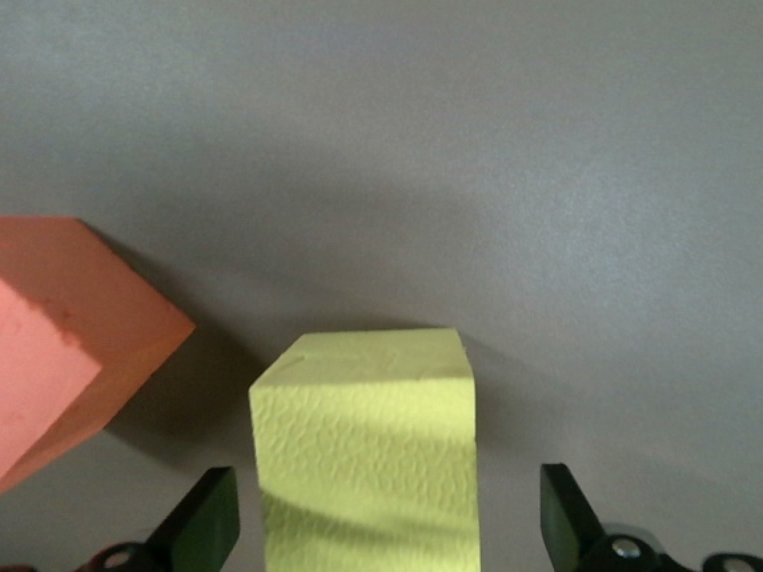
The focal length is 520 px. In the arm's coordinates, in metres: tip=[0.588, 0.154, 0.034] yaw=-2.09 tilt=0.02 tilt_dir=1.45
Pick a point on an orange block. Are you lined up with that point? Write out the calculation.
Orange block: at (49, 363)
Going straight down, the gripper lands at: (390, 472)
Error right in the image ~ -0.091 m
Error up in the image ~ 0.042 m
Image right, in the arm's axes = (cos(yaw), sin(yaw)) = (cos(-2.09), sin(-2.09)) = (-0.496, -0.868)
Image up, in the arm's axes = (-sin(yaw), cos(yaw)) = (0.868, -0.496)
Move = error right * image right + error up * image up = -0.091 * (-0.496, -0.868) + 0.042 * (0.868, -0.496) = (0.082, 0.058) m
Target = tip + move = (0.588, 0.154) + (0.082, 0.058) = (0.670, 0.212) m
Distance to move = sqrt(0.082**2 + 0.058**2) = 0.100 m
Lined up (within 0.02 m)? 0.100 >= 0.02, so no
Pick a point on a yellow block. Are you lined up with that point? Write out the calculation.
Yellow block: at (366, 471)
Going straight down, the gripper lands at: (390, 472)
Error right in the image ~ -0.004 m
Error up in the image ~ 0.016 m
Image right, in the arm's axes = (cos(yaw), sin(yaw)) = (cos(-2.09), sin(-2.09)) = (-0.496, -0.868)
Image up, in the arm's axes = (-sin(yaw), cos(yaw)) = (0.868, -0.496)
Move = error right * image right + error up * image up = -0.004 * (-0.496, -0.868) + 0.016 * (0.868, -0.496) = (0.016, -0.004) m
Target = tip + move = (0.588, 0.154) + (0.016, -0.004) = (0.604, 0.150) m
Distance to move = sqrt(0.016**2 + (-0.004)**2) = 0.016 m
Lined up (within 0.02 m)? 0.016 < 0.02, so yes
